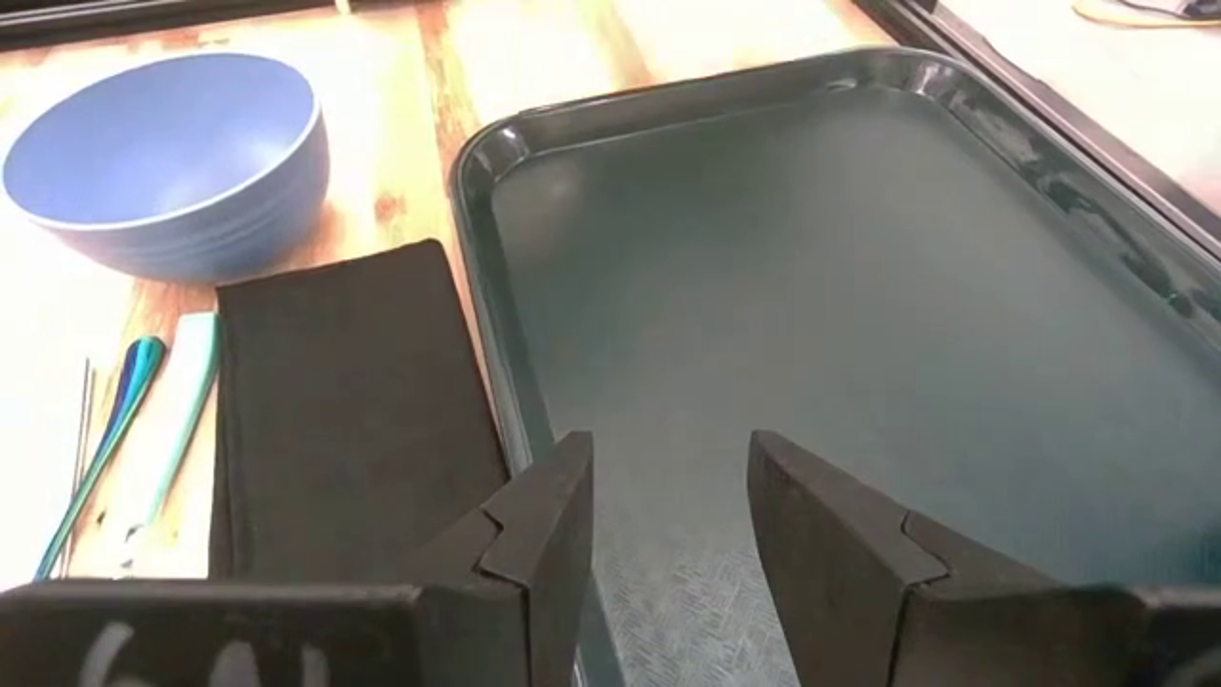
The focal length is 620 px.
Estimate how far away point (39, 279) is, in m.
0.35
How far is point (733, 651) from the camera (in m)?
0.23
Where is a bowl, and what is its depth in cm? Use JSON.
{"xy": [166, 170], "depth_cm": 36.6}
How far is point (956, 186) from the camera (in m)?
0.38
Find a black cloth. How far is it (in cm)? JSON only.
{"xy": [357, 445], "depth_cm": 28.0}
